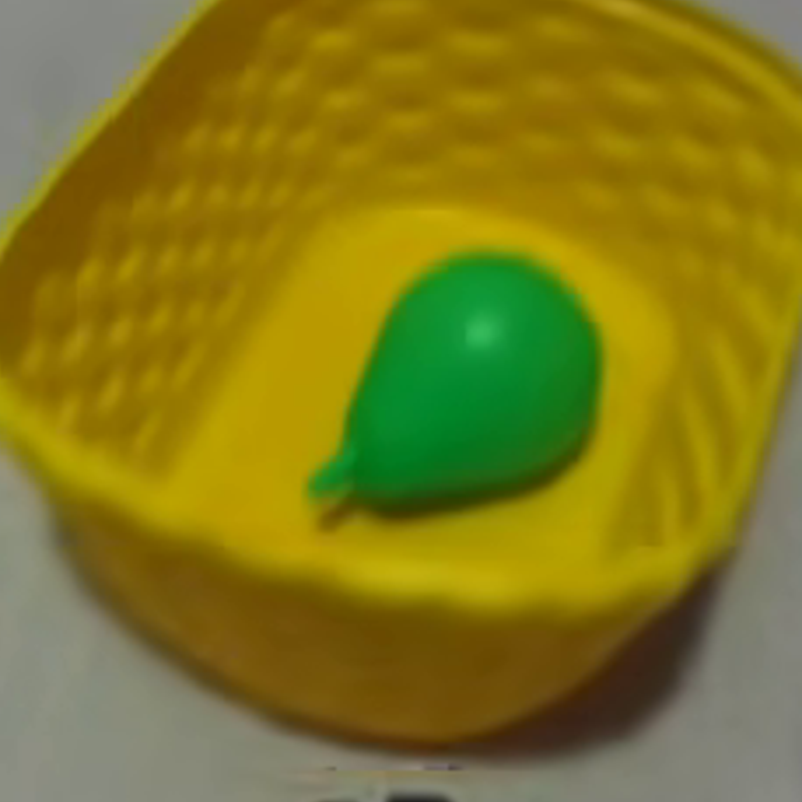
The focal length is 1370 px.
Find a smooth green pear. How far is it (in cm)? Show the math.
Pixel: (471, 422)
Edge pixels: (428, 506), (538, 267)
Apparent span = sqrt((538 - 428)**2 + (506 - 267)**2) = 263 px
True span ~ 7.3 cm
Distance = focal length * true span / apparent span = 1370 * 7.3 / 263 = 38.0 cm
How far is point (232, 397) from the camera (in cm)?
41.2
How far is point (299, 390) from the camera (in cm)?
41.4
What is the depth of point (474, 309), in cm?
36.3
